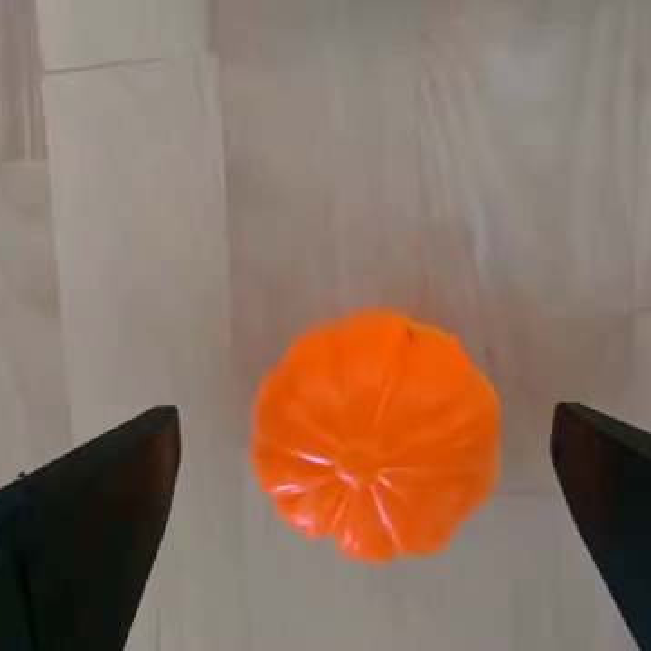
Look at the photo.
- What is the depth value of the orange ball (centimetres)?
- 10.8 cm.
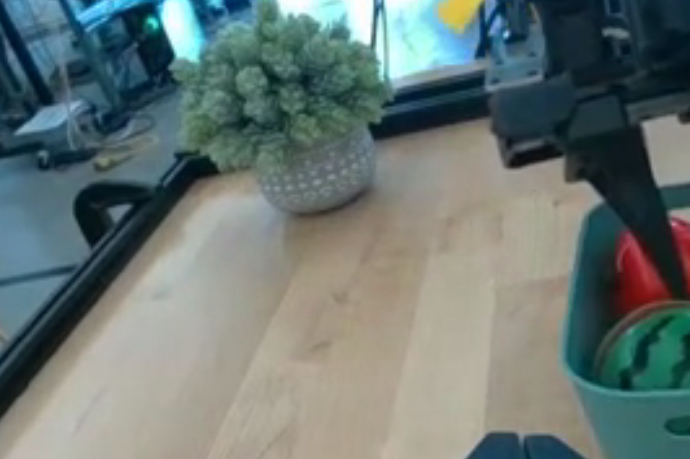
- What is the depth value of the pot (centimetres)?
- 59.4 cm.
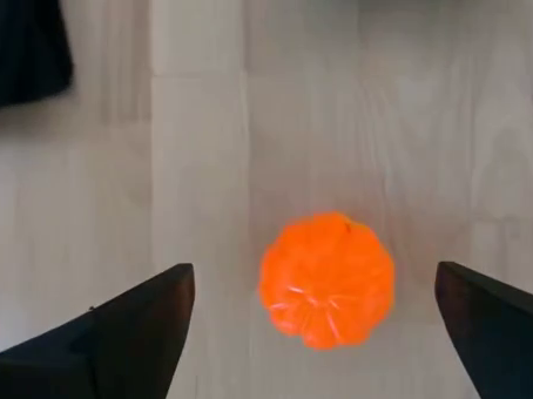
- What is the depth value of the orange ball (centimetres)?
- 13.2 cm.
